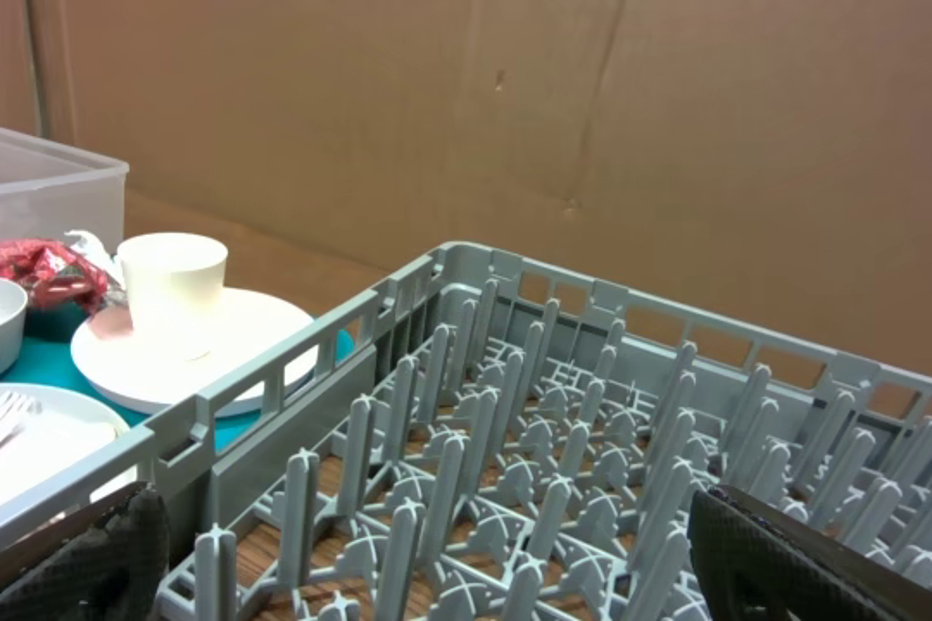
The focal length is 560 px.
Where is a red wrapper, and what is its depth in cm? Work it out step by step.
Position in the image: (59, 278)
Opposite edges: (28, 294), (58, 241)
Size in the image = sqrt((58 - 28)**2 + (294 - 241)**2) = 61 px
Real size ~ 4.5 cm
Depth = focal length * real size / size in the image = 560 * 4.5 / 61 = 41.3 cm
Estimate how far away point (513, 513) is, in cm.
34.3
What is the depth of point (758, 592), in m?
0.078
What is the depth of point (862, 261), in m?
0.496
